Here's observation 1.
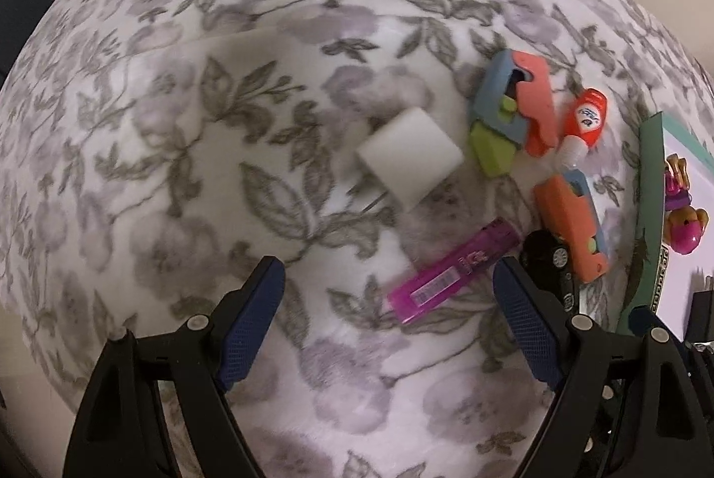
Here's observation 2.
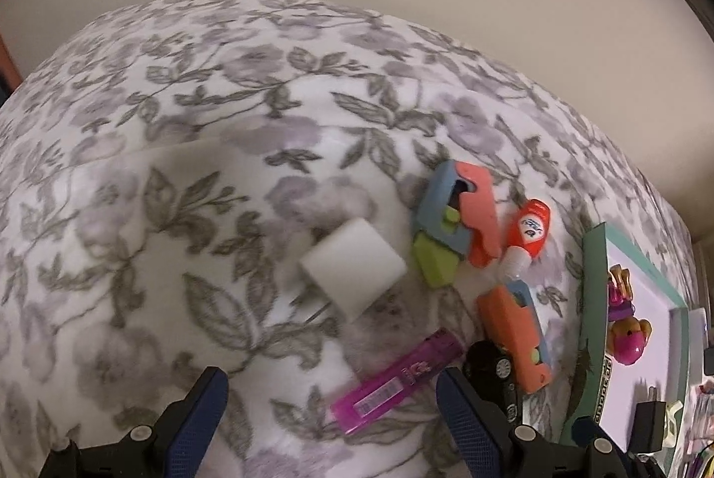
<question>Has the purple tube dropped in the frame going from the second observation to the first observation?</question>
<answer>No</answer>
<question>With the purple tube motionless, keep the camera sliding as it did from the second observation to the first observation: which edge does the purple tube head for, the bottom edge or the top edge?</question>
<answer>The top edge</answer>
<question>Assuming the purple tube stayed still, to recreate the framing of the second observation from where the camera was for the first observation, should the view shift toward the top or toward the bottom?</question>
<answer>Toward the top</answer>
